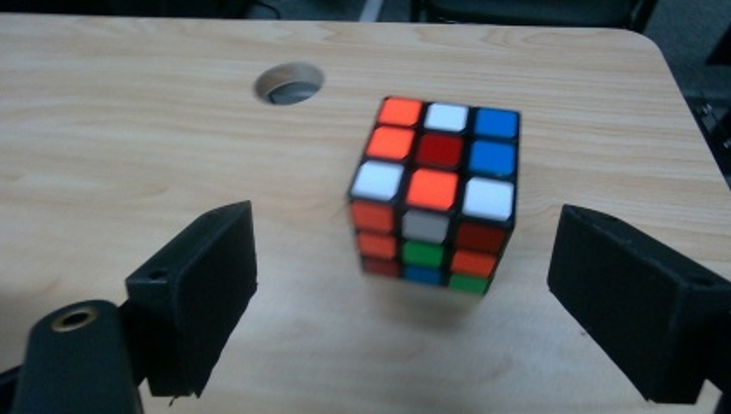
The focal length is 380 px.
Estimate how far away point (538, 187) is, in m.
0.192
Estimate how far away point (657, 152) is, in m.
0.200
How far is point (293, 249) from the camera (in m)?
0.181
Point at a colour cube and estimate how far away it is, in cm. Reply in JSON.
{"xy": [435, 195], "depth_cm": 12.7}
